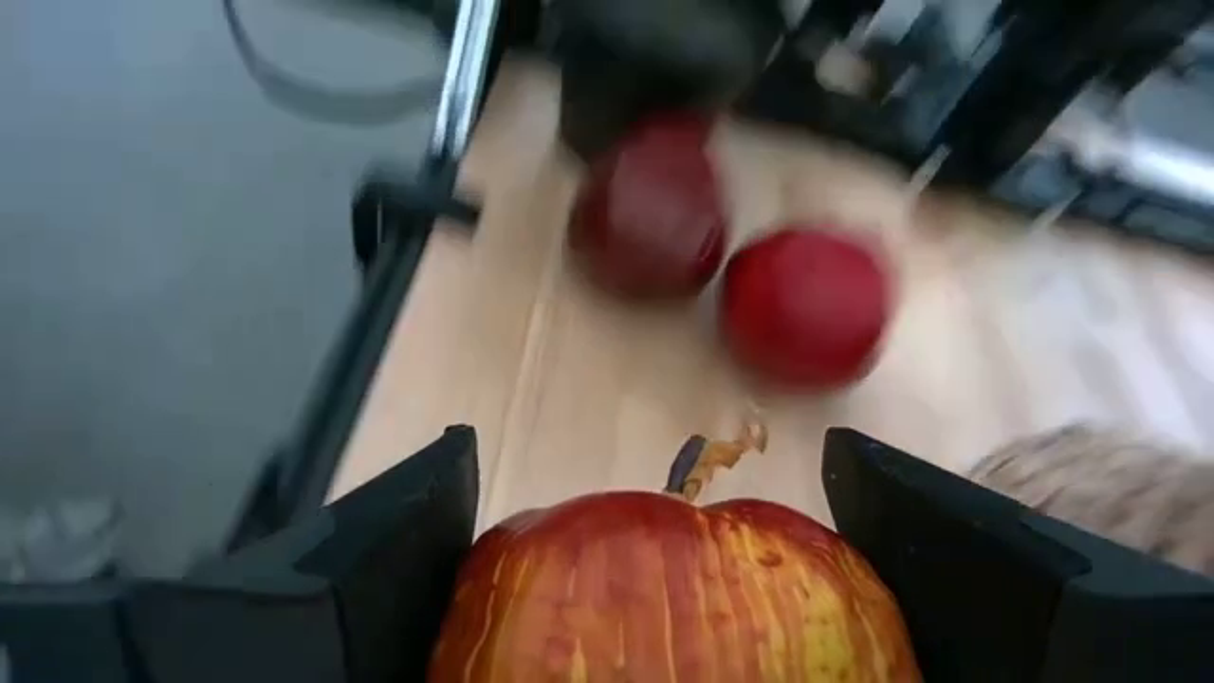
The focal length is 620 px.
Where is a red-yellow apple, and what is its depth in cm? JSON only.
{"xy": [662, 589], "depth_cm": 7.0}
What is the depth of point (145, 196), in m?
1.227
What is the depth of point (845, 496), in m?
0.099
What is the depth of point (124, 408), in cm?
98.5
